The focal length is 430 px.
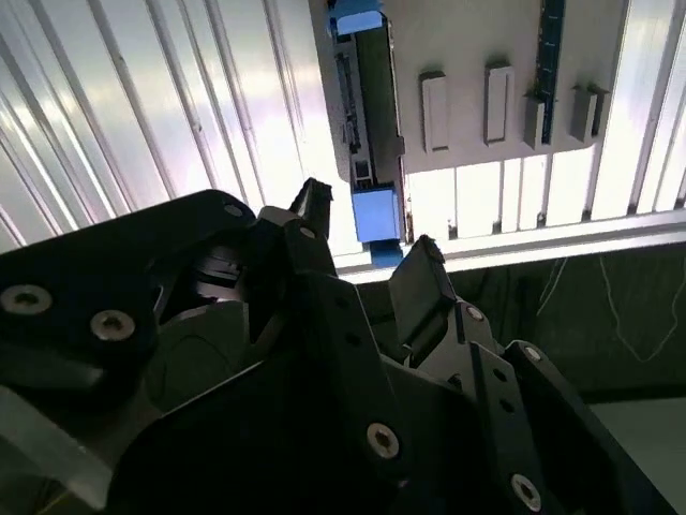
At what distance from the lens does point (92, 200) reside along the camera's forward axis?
0.371m

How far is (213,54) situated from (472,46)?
0.605ft

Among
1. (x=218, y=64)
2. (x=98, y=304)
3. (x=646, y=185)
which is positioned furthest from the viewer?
(x=646, y=185)

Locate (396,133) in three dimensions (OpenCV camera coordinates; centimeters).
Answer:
(2.3, -5.2, 18.2)

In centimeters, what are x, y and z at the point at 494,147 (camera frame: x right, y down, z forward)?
(12.1, -8.4, 33.5)

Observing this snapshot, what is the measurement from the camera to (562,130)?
32.6cm

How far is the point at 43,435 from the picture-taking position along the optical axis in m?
0.060

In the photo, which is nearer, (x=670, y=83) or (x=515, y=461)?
(x=515, y=461)

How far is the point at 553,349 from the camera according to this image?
5.231 feet

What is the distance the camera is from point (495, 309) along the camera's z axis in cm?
148.4

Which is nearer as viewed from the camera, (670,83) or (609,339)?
(670,83)

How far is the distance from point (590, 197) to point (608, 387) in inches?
67.73

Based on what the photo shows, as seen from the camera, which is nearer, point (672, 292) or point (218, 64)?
point (218, 64)

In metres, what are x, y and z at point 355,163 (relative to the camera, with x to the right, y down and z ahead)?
(0.006, -0.040, 0.189)

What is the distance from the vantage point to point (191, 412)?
6.6cm

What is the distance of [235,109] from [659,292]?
1.672 metres

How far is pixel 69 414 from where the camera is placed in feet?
0.200

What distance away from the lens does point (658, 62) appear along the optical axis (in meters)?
0.310

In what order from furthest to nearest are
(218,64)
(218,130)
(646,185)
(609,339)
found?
(609,339), (646,185), (218,130), (218,64)

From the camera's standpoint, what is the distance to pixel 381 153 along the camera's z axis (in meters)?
0.187

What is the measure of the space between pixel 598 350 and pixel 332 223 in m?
1.622

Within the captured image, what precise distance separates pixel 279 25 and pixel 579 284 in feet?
4.769

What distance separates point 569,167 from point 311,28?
237 mm
